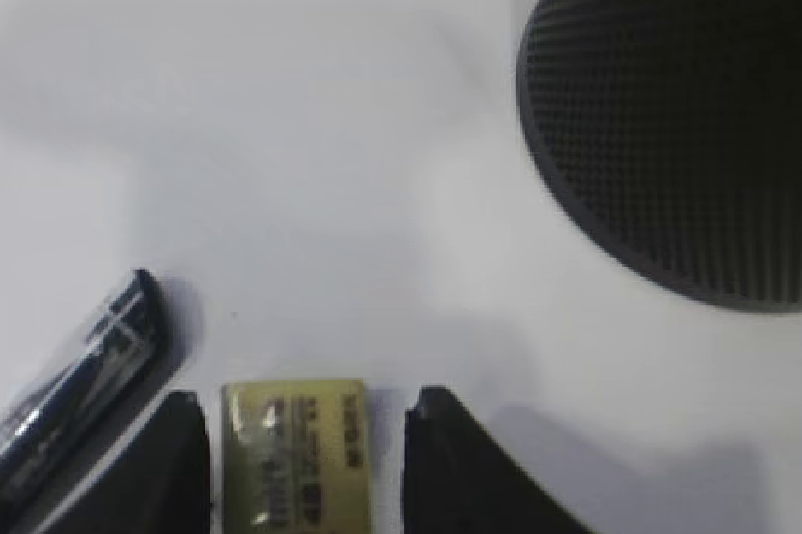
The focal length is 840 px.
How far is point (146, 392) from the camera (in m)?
0.14
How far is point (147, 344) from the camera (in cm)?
13.2
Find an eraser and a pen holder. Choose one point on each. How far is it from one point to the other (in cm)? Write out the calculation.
Eraser: pixel (300, 498), depth ≈ 12.0 cm
Pen holder: pixel (701, 84), depth ≈ 10.5 cm
Difference across the image ≈ 7.5 cm
Depth difference = 12.0 − 10.5 = 1.5 cm
Total distance = √(difference across the image² + depth difference²) = √(7.5² + 1.5²) = 7.6 cm
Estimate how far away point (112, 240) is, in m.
0.14
